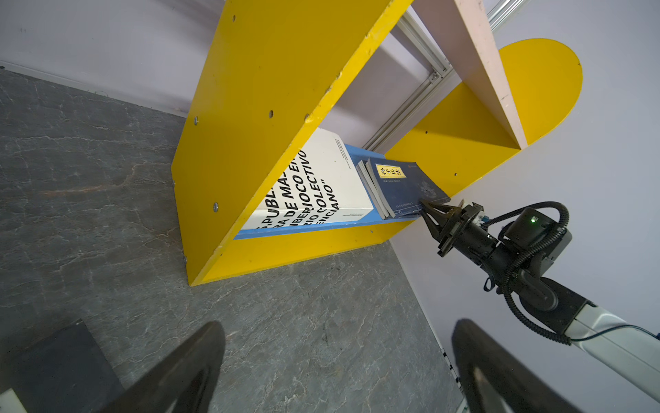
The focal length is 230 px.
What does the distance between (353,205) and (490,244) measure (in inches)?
10.07

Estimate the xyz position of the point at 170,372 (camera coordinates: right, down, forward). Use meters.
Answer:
(-0.047, 0.046, 0.067)

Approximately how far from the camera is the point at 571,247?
20.60 inches

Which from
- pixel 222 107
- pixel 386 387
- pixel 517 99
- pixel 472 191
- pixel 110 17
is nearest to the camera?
pixel 222 107

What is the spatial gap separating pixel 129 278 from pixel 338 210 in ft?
0.916

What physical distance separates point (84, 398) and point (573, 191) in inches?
33.70

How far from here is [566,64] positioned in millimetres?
421

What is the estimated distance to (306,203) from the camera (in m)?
0.290

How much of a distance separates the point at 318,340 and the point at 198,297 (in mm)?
207

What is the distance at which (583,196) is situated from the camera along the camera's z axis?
0.513 m

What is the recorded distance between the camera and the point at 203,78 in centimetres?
29.2

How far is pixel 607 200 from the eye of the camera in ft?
1.603

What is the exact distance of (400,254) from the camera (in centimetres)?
73.2

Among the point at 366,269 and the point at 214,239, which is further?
the point at 366,269

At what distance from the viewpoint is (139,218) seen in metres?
0.332

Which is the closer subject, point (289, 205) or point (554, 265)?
point (289, 205)

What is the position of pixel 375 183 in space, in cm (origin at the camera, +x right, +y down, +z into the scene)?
(8.4, -3.7, 47.1)

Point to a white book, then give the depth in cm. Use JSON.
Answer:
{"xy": [321, 186], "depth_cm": 32.7}
